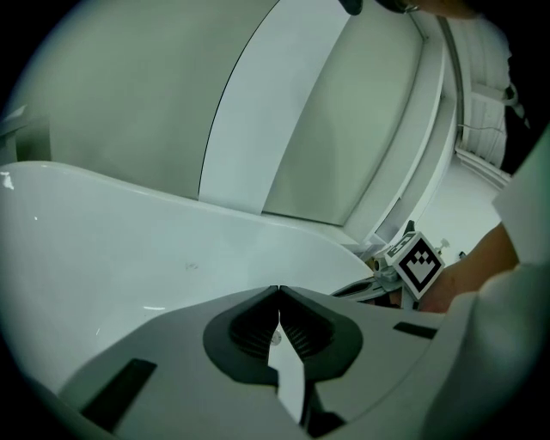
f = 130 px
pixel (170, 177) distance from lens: 0.401 m
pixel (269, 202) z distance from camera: 0.649 m
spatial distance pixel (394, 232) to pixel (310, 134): 1.641 m
